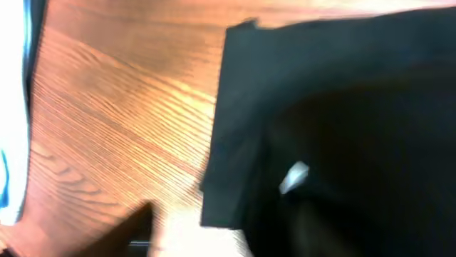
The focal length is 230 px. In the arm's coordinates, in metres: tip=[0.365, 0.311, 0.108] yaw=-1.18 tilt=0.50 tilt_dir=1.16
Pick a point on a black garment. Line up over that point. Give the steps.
Black garment: at (358, 77)
Where the gripper would land: (273, 158)
Offset right in the picture ≈ 0.062 m
Offset up in the picture ≈ 0.067 m
Picture right, in the arm's axes = (cos(yaw), sin(yaw)) = (cos(-1.18), sin(-1.18)) = (0.381, -0.925)
Picture up, in the arm's axes = (-sin(yaw), cos(yaw)) = (0.925, 0.381)
Move = offset right × picture right + offset up × picture up = 0.062 × (0.381, -0.925) + 0.067 × (0.925, 0.381) = (0.086, -0.032) m
Goal = tip + move = (0.365, 0.311) + (0.086, -0.032) = (0.451, 0.279) m
Distance to move = √(0.086² + (-0.032)²) = 0.092 m
Lined up before moving (within 0.02 m)? 0.092 ≥ 0.02, so no
